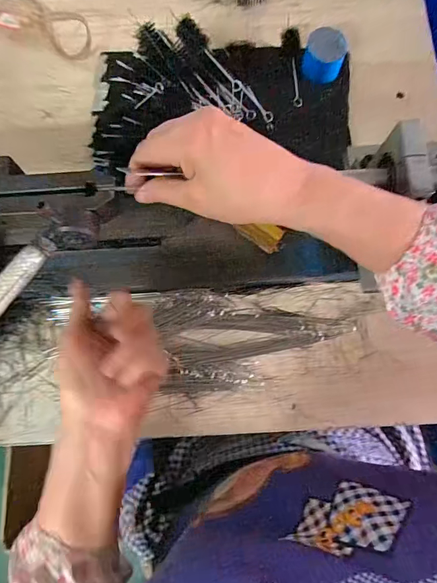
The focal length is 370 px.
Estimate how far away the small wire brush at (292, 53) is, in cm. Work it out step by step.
Edge pixels: (289, 27), (294, 106)
Actual size parallel to the image plane: about 10.0 cm
Size in the image = sqrt((294 - 289)^2 + (106 - 27)^2) = 79 px
Depth = focal length * actual size / size in the image = 370 * 10.0 / 79 = 46.8 cm
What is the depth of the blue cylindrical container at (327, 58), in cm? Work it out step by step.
Edge pixels: (325, 26), (325, 84)
Actual size parallel to the image plane: about 7.1 cm
Size in the image = 84 - 26 = 58 px
Depth = focal length * actual size / size in the image = 370 * 7.1 / 58 = 45.3 cm
